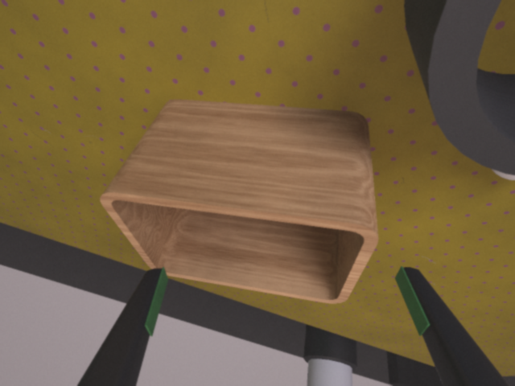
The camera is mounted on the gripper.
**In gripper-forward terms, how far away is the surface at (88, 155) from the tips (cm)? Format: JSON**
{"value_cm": 10.0}

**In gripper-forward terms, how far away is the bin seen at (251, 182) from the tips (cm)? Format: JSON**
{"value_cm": 1.3}

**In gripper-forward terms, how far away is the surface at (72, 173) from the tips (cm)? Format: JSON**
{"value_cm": 10.9}

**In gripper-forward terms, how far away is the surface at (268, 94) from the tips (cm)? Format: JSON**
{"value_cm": 6.4}

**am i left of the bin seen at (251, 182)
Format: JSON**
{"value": false}

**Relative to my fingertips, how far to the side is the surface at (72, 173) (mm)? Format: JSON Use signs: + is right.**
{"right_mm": -158}

